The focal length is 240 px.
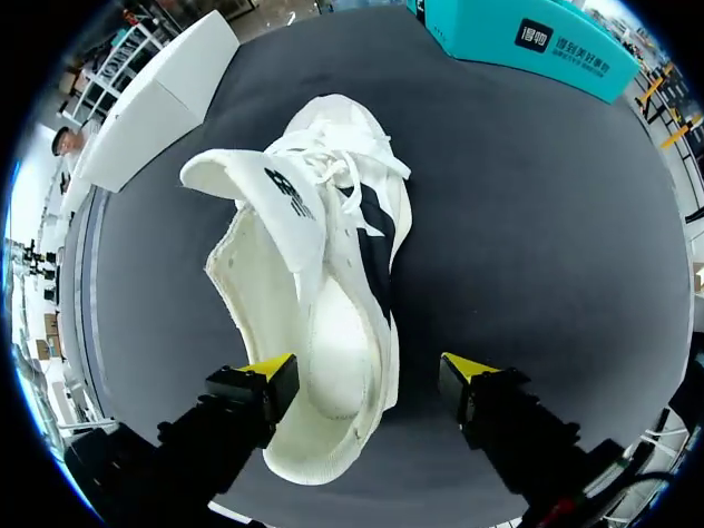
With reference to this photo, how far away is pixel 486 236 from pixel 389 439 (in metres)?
0.209

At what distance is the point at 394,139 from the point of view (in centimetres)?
21.0

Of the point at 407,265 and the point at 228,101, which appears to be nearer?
the point at 407,265

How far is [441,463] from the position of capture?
0.157m

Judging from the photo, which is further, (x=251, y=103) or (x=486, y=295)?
(x=251, y=103)

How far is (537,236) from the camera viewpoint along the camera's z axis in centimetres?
17.1

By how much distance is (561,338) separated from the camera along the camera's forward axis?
0.497ft

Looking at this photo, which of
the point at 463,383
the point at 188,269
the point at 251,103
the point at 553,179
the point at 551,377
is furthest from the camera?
the point at 251,103

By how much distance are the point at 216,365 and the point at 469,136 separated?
0.374m

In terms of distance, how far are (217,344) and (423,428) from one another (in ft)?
0.755

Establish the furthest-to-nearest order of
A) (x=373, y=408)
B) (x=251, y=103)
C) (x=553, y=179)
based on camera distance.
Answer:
1. (x=251, y=103)
2. (x=553, y=179)
3. (x=373, y=408)

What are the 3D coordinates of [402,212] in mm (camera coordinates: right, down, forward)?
(40, -41, 180)

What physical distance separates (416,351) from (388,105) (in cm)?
25.6

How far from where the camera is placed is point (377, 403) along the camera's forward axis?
10.6 centimetres

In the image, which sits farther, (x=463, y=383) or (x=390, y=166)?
(x=390, y=166)

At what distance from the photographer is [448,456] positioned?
15.8 cm

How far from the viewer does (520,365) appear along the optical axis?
0.158 metres

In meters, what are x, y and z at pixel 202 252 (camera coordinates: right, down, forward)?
(-0.180, -0.015, 0.239)

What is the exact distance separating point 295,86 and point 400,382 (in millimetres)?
377

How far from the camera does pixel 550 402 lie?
0.467 feet

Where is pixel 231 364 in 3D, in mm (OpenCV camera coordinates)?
(-134, 108, 214)

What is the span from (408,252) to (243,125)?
0.277 metres

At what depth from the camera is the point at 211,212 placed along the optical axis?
0.244 meters
